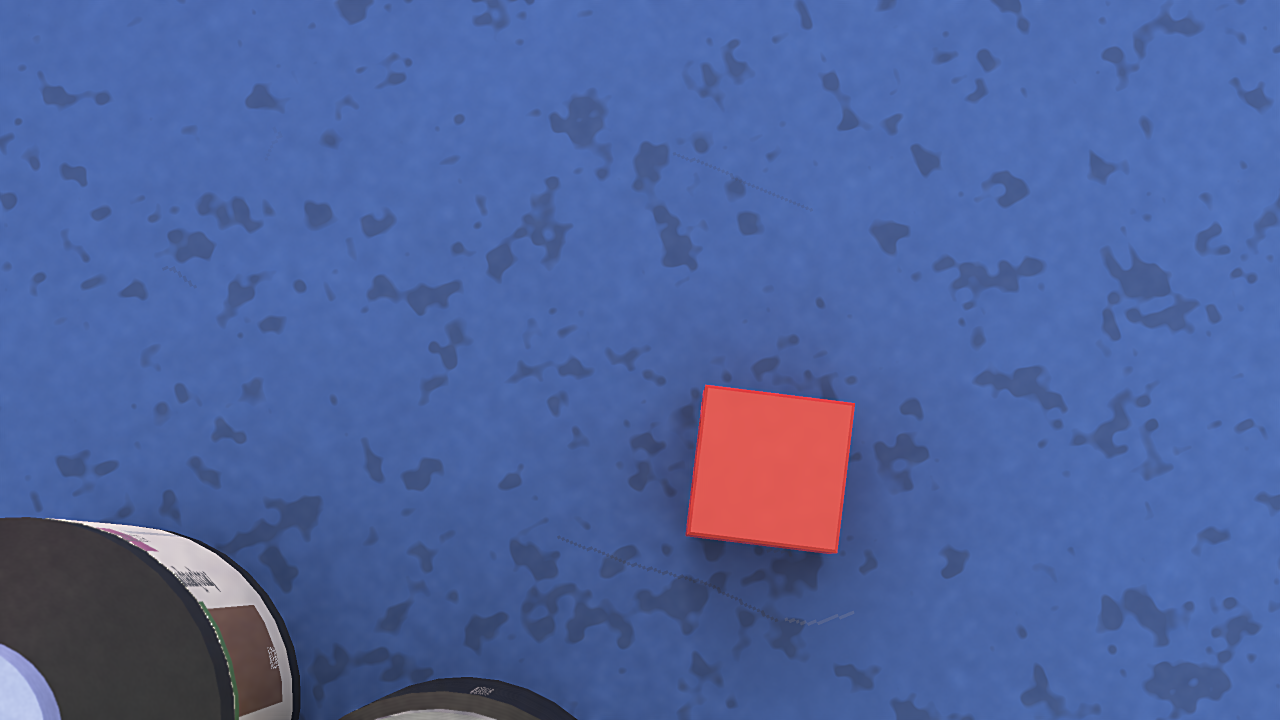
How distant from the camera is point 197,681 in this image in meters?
0.498

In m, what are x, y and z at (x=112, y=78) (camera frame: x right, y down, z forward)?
(-0.107, -0.057, 0.625)

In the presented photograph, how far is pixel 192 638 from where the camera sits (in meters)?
0.500

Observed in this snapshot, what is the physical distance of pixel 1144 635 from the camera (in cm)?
61.7

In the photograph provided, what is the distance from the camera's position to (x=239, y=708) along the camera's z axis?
52.4 centimetres

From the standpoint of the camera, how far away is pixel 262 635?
0.576 metres

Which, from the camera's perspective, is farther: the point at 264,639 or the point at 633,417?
the point at 633,417

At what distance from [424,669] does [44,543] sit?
13.5cm

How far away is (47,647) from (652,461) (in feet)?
0.569

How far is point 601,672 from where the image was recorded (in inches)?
24.29

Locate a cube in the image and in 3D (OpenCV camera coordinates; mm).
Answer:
[770,469], at (25, 21, 591)

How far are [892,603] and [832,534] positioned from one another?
1.36 inches

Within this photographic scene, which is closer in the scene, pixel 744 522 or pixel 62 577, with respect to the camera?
pixel 62 577

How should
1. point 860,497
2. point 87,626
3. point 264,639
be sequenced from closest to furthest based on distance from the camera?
point 87,626 < point 264,639 < point 860,497

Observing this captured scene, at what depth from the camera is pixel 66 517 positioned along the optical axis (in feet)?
2.032

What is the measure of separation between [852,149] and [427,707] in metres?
0.158

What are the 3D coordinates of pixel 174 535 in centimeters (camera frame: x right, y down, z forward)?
(-9.0, 3.4, 59.9)

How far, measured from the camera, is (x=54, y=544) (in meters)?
0.498
